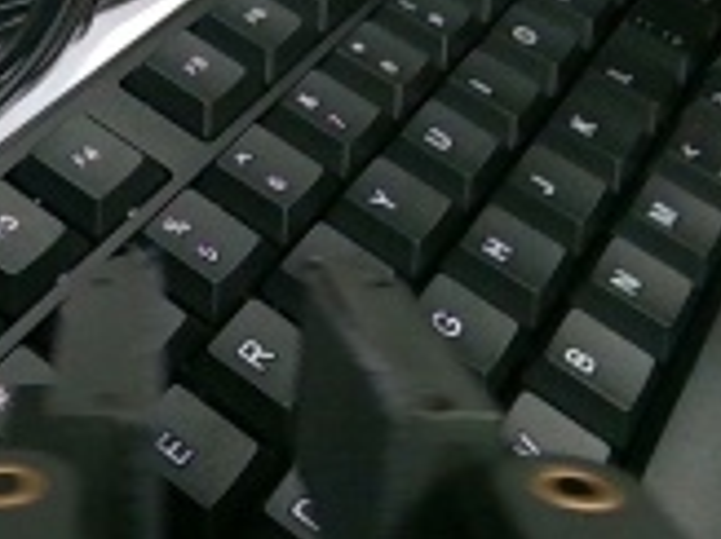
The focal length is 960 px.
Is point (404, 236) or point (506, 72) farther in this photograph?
point (506, 72)

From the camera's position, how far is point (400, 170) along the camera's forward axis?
0.538ft

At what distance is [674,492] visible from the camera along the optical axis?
0.14 metres

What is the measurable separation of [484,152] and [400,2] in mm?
39

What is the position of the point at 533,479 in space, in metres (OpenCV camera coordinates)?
(0.012, 0.015, 0.073)

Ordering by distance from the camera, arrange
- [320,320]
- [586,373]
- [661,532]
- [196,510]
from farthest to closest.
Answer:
[586,373] → [196,510] → [320,320] → [661,532]

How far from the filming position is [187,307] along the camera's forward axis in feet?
0.46

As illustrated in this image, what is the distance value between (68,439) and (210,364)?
0.06 m

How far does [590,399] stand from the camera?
0.491 feet

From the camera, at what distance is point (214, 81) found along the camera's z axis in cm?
16.2

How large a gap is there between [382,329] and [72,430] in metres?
0.03

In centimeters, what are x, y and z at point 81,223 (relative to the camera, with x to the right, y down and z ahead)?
(-4.2, -0.7, 14.1)

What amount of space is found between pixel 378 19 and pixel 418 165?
36mm

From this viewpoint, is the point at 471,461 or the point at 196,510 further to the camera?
the point at 196,510

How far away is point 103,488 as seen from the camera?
74mm

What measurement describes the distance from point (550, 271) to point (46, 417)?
10.3cm

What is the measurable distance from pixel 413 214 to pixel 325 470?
0.242 feet

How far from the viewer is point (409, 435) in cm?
7.6

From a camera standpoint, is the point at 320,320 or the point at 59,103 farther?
the point at 59,103

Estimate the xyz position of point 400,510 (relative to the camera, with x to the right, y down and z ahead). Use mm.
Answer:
(3, 19, 77)

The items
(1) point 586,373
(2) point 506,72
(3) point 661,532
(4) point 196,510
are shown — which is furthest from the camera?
(2) point 506,72

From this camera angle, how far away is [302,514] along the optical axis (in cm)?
12.3

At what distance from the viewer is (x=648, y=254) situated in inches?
6.74
